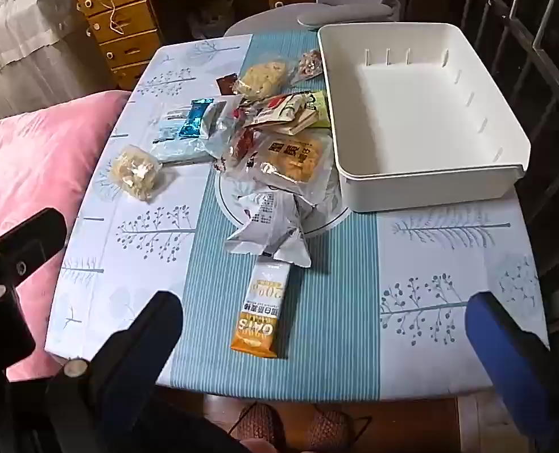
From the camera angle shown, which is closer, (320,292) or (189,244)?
(320,292)

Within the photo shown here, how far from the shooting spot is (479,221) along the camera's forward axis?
39.5 centimetres

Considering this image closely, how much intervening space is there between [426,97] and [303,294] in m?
0.378

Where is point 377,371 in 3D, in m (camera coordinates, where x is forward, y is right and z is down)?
(0.338, 0.100, 0.157)

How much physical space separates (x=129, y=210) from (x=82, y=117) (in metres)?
0.525

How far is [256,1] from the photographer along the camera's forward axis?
59.69 inches

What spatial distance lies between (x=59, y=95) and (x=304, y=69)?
4.965 ft

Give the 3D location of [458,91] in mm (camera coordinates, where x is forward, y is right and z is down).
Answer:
(501, 301, -228)

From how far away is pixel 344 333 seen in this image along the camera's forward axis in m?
0.364

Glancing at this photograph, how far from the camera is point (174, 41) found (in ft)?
4.633

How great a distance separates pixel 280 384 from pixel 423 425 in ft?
2.607

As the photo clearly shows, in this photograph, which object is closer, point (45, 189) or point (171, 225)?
point (171, 225)

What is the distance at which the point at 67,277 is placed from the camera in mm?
448

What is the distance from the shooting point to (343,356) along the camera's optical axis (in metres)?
0.352

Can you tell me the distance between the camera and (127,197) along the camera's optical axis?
500mm

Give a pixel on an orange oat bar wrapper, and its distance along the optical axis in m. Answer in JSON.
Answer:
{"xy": [264, 323], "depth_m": 0.363}

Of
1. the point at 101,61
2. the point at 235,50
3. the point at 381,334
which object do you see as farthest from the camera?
the point at 101,61

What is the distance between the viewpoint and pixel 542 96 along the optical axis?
480mm
